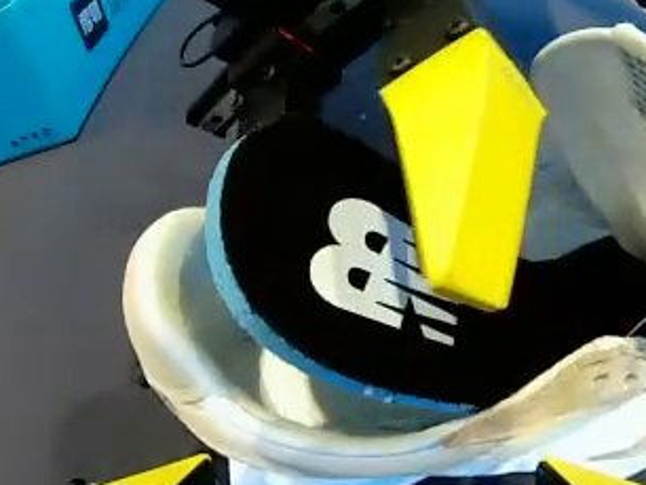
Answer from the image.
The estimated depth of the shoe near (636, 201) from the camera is ten centimetres.
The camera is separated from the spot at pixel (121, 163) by thirty-one centimetres.
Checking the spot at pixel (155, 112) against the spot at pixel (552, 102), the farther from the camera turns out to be the spot at pixel (155, 112).
